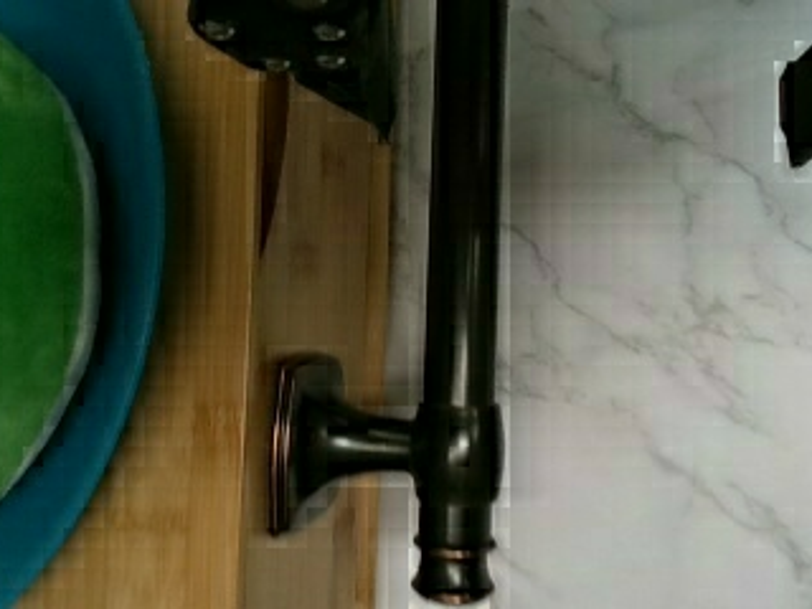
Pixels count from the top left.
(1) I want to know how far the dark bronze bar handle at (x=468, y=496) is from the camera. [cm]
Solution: 22.5 centimetres from the camera.
